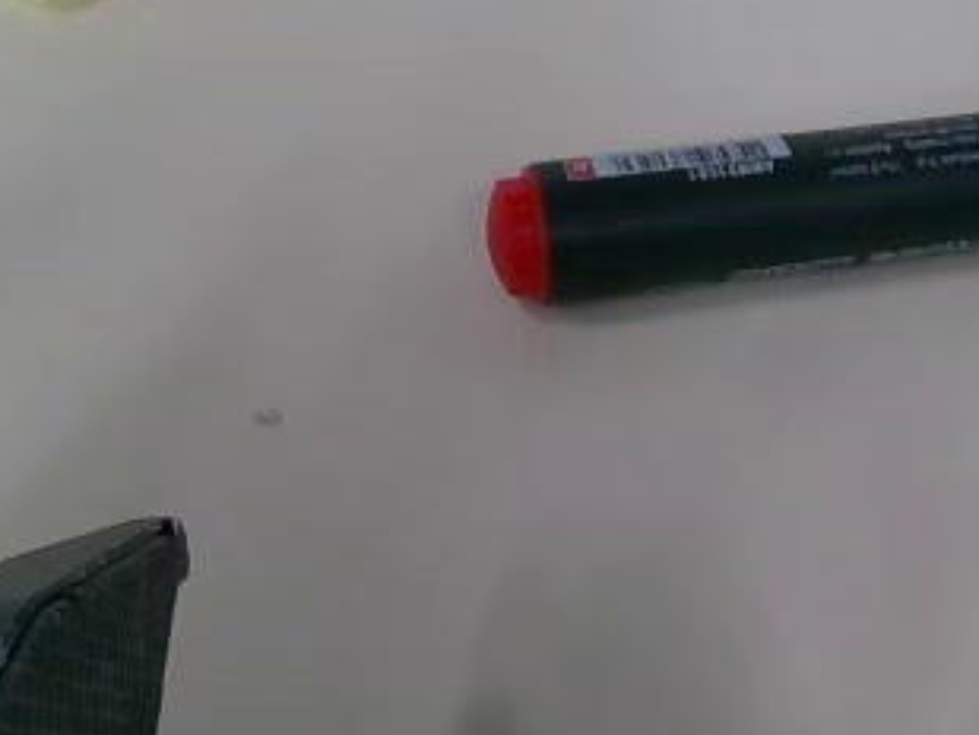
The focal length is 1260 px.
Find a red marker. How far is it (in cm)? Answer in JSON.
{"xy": [619, 223], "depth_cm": 15.6}
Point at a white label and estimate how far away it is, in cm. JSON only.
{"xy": [758, 150], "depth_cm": 16.3}
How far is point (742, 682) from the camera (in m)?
0.14
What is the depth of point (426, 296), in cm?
17.3
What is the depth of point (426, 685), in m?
0.13
